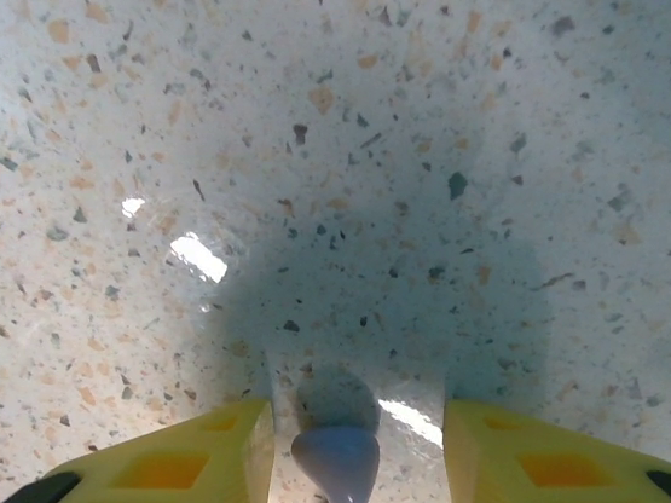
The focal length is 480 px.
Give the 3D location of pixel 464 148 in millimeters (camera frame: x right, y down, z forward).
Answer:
(21, -17, 77)

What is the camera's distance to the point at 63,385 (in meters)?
0.100

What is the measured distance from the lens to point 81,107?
0.270 ft

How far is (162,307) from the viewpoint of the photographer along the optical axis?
0.092m

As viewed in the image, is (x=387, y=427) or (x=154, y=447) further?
(x=387, y=427)

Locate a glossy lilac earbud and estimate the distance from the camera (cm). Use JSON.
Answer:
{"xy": [337, 457], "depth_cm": 8.7}

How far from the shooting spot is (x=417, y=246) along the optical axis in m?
0.083

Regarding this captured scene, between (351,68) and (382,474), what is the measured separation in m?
0.079

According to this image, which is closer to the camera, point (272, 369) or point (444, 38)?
point (444, 38)

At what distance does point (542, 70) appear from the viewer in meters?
0.073

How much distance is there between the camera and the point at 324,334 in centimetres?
9.0

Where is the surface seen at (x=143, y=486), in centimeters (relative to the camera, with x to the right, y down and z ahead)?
(-2.9, 3.5, 7.2)

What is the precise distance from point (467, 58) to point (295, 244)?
0.042 meters

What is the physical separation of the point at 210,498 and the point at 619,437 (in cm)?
7.7

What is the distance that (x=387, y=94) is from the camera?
0.076 metres

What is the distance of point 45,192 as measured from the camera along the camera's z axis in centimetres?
8.8

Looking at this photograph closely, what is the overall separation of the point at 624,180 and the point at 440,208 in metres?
0.030
